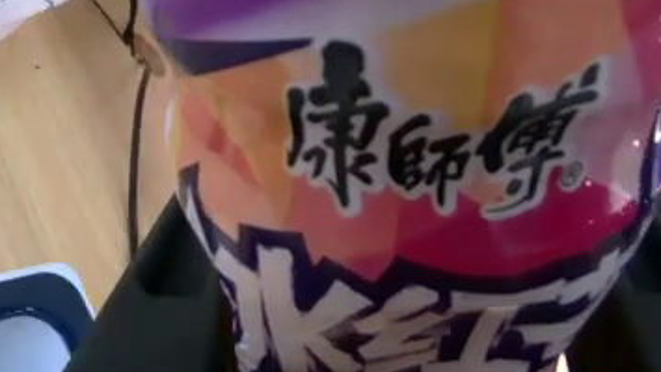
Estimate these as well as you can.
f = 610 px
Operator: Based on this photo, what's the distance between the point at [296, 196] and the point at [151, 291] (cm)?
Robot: 3.4
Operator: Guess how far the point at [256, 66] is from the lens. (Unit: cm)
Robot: 5.4
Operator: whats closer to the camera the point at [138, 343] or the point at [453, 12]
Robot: point at [453, 12]
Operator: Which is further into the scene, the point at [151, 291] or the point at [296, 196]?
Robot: point at [151, 291]
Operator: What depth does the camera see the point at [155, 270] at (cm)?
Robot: 8.7
